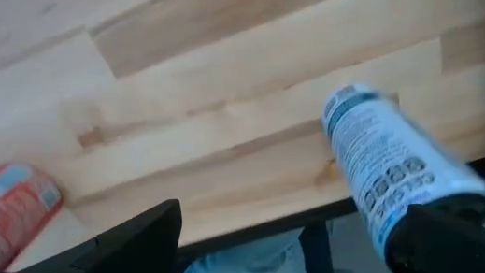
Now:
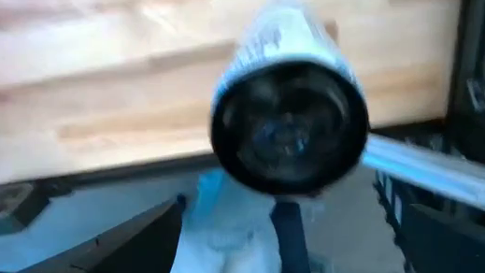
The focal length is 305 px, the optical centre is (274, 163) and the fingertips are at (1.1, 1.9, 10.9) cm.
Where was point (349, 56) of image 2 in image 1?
[416, 119]
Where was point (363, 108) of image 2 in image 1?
out of view
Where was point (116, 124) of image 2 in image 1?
[202, 204]
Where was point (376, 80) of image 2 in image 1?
[442, 134]
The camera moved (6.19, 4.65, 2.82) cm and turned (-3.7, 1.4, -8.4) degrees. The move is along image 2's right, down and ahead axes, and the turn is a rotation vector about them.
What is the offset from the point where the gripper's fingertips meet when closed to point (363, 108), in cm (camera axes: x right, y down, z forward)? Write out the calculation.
In image 1: out of view, so can't triangulate
Depth ≈ 10.1 cm
Right of the camera = (x − centre x) × depth ÷ focal length = (363 − 274) × 10.1 ÷ 305 = 2.9 cm
Down from the camera = (y − centre y) × depth ÷ focal length = (108 − 163) × 10.1 ÷ 305 = -1.8 cm
From the fingertips = (right, down, depth) − fingertips = (2.9, -1.8, 10.1) − (1.1, 1.9, 10.9) = (1.8, -3.7, -0.8) cm
Between the fingers? no
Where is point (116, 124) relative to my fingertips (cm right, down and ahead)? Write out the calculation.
In image 1: (202, 204)
Lens distortion: small
With the camera's turn undone = (202, 204) rotated by (3.7, -1.4, 8.4) degrees = (191, 173)
Shift in x = 191 − 116 = 75 px
Pixels from centre = 191 − 274 = -83 px
Depth = (focal length × move right − pixels from centre × move ahead) ÷ shift = (305 × 6.19 − (-83) × 2.82) ÷ 75 = (1887.95 − (-234.06)) ÷ 75 = 2122.01 ÷ 75 = 28.3 cm
Right of the camera = (x − centre x) × depth ÷ focal length = (116 − 274) × 28.3 ÷ 305 = -14.7 cm
Down from the camera = (y − centre y) × depth ÷ focal length = (124 − 163) × 28.3 ÷ 305 = -3.6 cm
From the fingertips = (right, down, depth) − fingertips = (-14.7, -3.6, 28.3) − (1.1, 1.9, 10.9) = (-15.8, -5.5, 17.4) cm
Between the fingers? no
